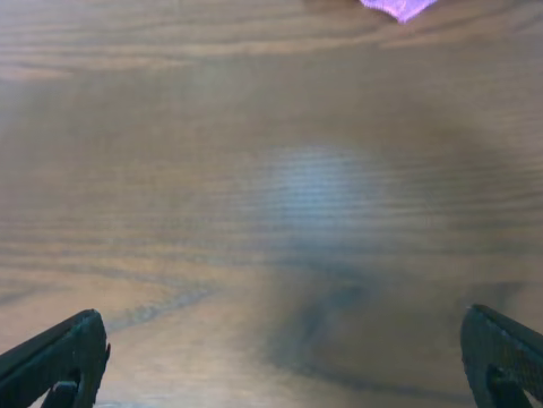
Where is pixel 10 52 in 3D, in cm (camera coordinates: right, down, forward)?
(-23.1, -13.4, 32.5)

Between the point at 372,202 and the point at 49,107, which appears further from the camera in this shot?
the point at 49,107

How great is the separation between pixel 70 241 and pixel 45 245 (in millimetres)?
17

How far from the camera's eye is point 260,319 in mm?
191

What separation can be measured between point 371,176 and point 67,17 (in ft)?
1.04

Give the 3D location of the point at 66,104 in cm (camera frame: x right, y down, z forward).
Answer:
(-15.9, -7.7, 28.4)

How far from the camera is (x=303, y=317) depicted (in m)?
0.19

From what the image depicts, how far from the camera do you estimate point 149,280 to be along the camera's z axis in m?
0.21

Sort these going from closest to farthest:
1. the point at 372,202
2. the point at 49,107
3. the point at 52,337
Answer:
the point at 52,337 → the point at 372,202 → the point at 49,107

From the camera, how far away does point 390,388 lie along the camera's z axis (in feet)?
0.55

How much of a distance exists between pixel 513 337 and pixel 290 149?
179 millimetres

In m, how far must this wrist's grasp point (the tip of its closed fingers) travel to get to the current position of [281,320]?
0.10

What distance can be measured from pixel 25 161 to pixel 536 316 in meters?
0.33

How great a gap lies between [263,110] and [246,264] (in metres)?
0.11

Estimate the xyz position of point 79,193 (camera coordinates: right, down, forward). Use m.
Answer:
(-0.127, -0.007, 0.244)

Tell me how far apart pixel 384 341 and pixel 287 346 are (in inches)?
1.85

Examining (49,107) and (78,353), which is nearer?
(78,353)

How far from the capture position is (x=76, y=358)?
8.4 cm

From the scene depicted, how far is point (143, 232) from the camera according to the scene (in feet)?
0.73

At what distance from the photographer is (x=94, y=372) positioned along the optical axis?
0.09 metres

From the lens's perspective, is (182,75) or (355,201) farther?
(182,75)

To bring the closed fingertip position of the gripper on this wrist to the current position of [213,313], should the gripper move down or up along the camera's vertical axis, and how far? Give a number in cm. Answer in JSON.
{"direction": "down", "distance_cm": 2.3}

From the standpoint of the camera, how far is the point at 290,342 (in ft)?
0.60

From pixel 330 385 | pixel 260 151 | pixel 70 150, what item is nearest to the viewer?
pixel 330 385

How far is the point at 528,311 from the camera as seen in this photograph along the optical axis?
0.17m

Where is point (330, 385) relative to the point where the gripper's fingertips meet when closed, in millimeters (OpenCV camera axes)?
(27, 51, 77)

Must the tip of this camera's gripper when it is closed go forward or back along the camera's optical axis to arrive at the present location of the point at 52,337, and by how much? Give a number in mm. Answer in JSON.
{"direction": "back", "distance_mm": 18}
